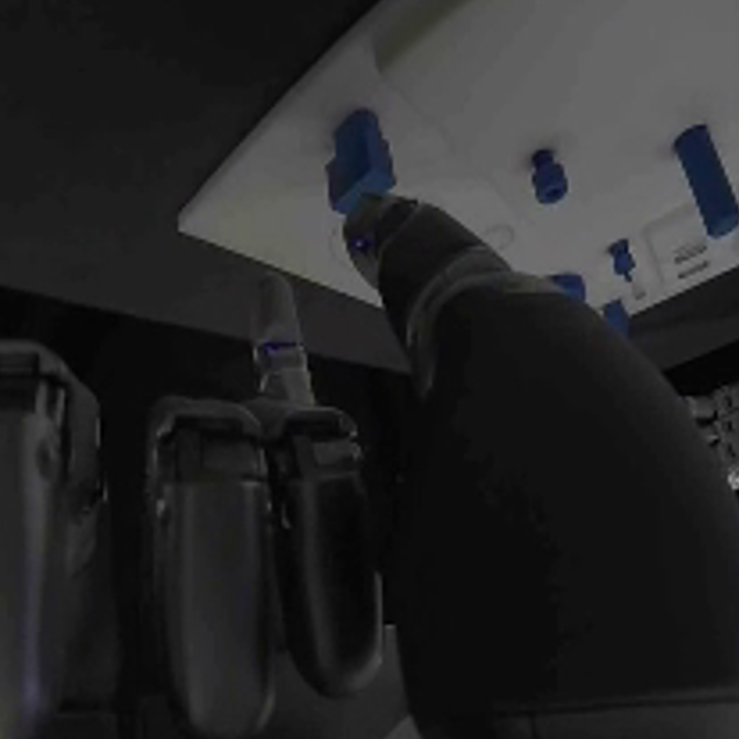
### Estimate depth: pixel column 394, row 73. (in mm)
That's 131 mm.

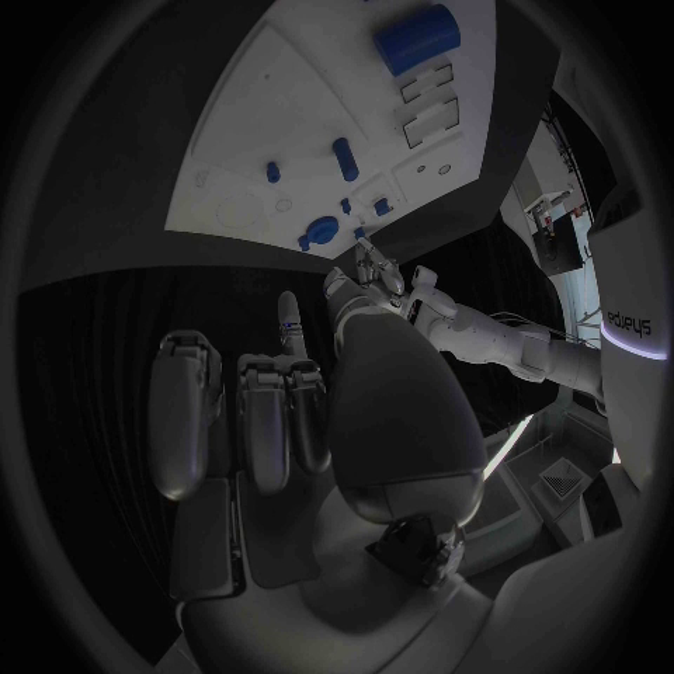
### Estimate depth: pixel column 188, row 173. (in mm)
That's 129 mm.

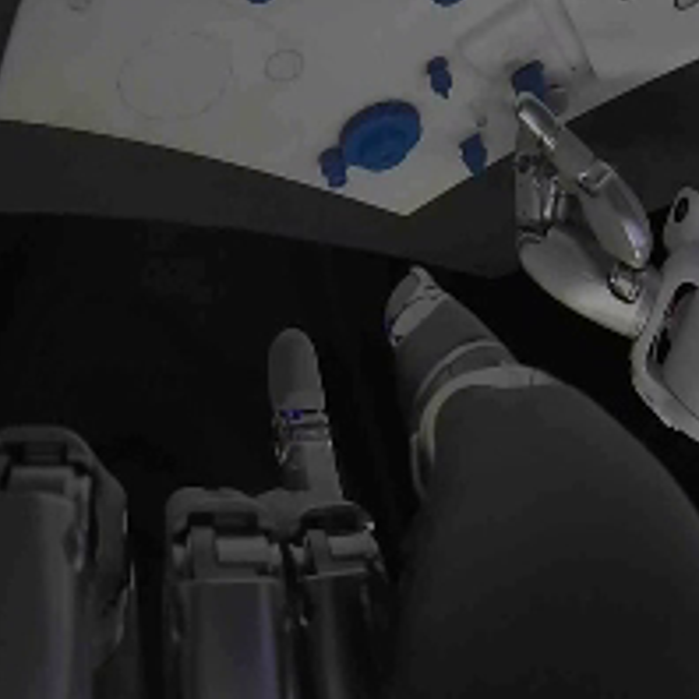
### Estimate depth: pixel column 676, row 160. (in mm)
That's 505 mm.

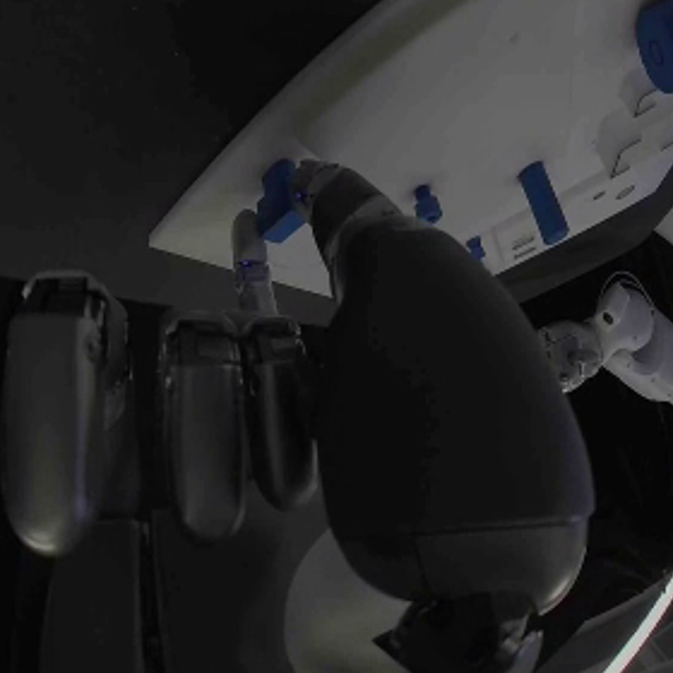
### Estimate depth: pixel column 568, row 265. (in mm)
That's 515 mm.

